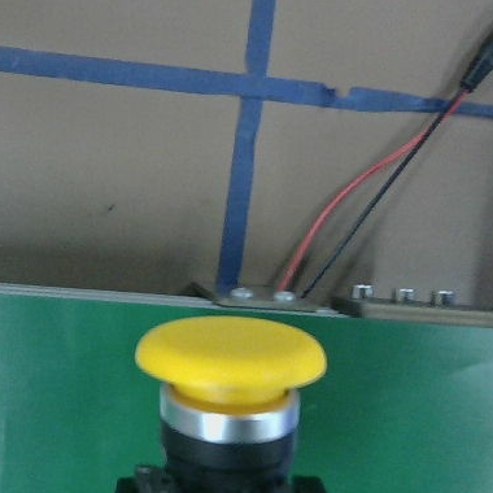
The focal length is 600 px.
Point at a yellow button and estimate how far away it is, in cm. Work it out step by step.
Position in the image: (228, 363)
Edge pixels: (139, 365), (324, 365)
Size in the image = 324 - 139 = 185 px
Physical size: about 4.3 cm
Depth = focal length * physical size / size in the image = 600 * 4.3 / 185 = 13.9 cm
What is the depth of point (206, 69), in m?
0.257
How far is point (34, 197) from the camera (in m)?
0.259
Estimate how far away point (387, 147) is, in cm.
26.5
